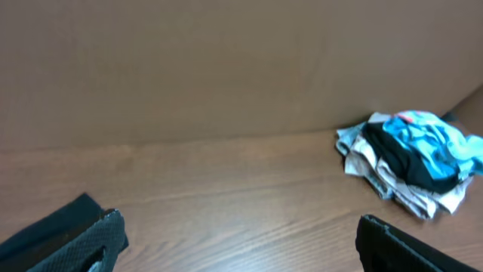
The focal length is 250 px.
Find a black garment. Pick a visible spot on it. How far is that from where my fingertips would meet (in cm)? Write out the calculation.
Where the fingertips would meet: pixel (239, 223), depth ≈ 9.5 cm
Black garment: pixel (403, 159), depth ≈ 54.8 cm
Ahead = object depth - fingertip depth = 54.8 - 9.5 = 45.3 cm
Right of the fingertips ≈ 36.4 cm
Down from the fingertips ≈ 1.9 cm
Total distance = √(ahead² + right² + down²) = √(45.3² + 36.4² + 1.9²) = 58.1 cm
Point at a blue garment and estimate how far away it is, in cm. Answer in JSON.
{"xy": [451, 152], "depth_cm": 49.6}
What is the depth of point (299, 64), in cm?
52.0
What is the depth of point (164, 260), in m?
0.438
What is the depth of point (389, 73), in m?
0.612
